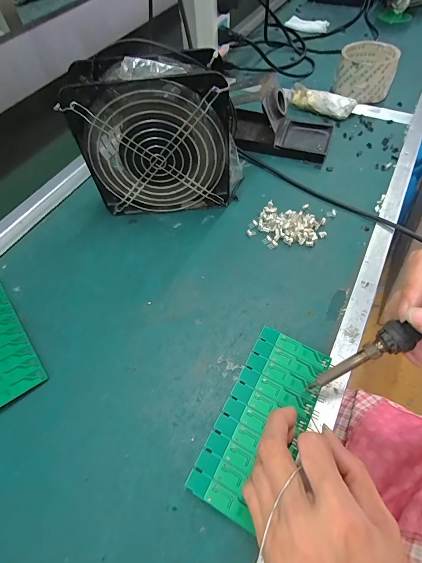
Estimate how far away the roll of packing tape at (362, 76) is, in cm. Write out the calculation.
Edge pixels: (375, 41), (358, 103)
Actual span: about 10.2 cm
Span in pixels = sqrt((375 - 358)^2 + (103 - 41)^2) = 64 px
Focal length: about 310 px
Depth = focal length * actual span / span in pixels = 310 * 10.2 / 64 = 49.4 cm
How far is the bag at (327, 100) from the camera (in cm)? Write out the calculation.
Edge pixels: (292, 93), (352, 111)
Actual span: about 9.5 cm
Span in pixels = sqrt((352 - 292)^2 + (111 - 93)^2) = 63 px
Depth = focal length * actual span / span in pixels = 310 * 9.5 / 63 = 46.7 cm
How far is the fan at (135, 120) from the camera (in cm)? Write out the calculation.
Edge pixels: (55, 110), (235, 110)
Actual span: about 19.2 cm
Span in pixels = 235 - 55 = 180 px
Depth = focal length * actual span / span in pixels = 310 * 19.2 / 180 = 33.1 cm
